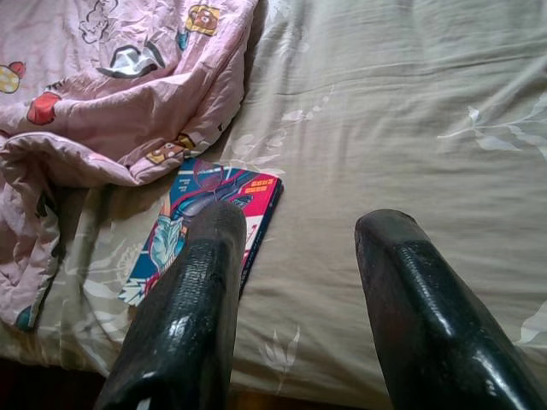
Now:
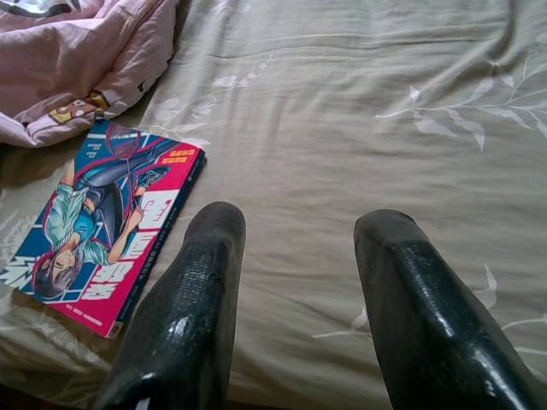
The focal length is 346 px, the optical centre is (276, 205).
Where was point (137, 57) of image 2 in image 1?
[216, 102]
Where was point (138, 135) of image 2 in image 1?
[221, 169]
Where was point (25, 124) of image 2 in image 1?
[127, 166]
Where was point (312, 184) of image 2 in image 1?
[383, 204]
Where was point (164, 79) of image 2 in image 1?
[238, 118]
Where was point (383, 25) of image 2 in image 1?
[436, 51]
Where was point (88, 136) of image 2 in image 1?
[179, 173]
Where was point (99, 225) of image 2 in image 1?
hidden
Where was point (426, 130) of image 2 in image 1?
[488, 147]
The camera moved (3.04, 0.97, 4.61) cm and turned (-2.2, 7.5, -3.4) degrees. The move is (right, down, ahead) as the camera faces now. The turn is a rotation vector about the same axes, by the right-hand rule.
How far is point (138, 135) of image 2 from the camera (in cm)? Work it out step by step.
In image 1: (221, 169)
Lens distortion: small
Corrected for the turn = (221, 169) rotated by (2.2, -7.5, 3.4) degrees = (176, 150)
Parallax in x = 176 − 138 = 38 px
Pixels from centre = 176 − 276 = -100 px
Depth = (focal length × move right − pixels from centre × move ahead) / parallax = (346 × 3.04 − (-100) × 4.61) / 38 = (1051.84 − (-461)) / 38 = 1512.84 / 38 = 39.8 cm
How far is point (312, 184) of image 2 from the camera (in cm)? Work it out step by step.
In image 1: (383, 204)
Lens distortion: small
Corrected for the turn = (383, 204) rotated by (2.2, -7.5, 3.4) degrees = (335, 196)
Parallax in x = 335 − 312 = 23 px
Pixels from centre = 335 − 276 = 59 px
Depth = (focal length × move right − pixels from centre × move ahead) / parallax = (346 × 3.04 − 59 × 4.61) / 23 = (1051.84 − 271.99) / 23 = 779.85 / 23 = 33.9 cm
